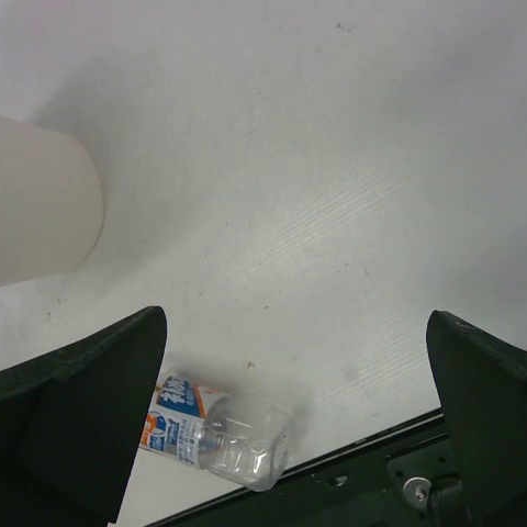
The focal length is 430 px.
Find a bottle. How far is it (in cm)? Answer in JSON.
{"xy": [209, 428], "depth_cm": 38.0}
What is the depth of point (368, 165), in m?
0.36
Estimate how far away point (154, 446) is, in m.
0.39
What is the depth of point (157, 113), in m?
0.42
